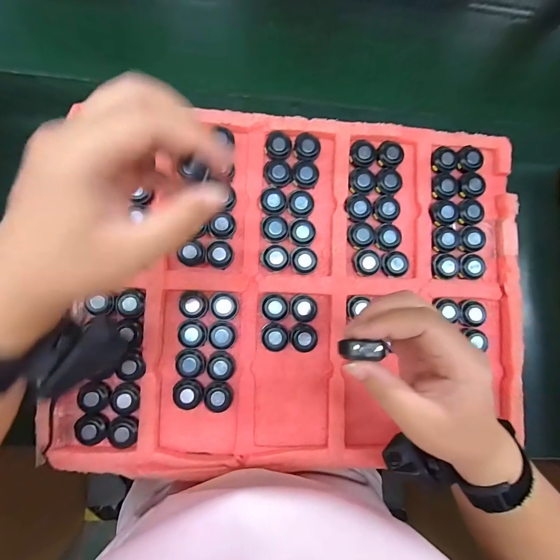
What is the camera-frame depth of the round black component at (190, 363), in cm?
31.2
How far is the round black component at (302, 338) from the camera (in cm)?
32.5
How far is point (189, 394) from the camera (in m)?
0.30
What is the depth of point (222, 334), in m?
0.31
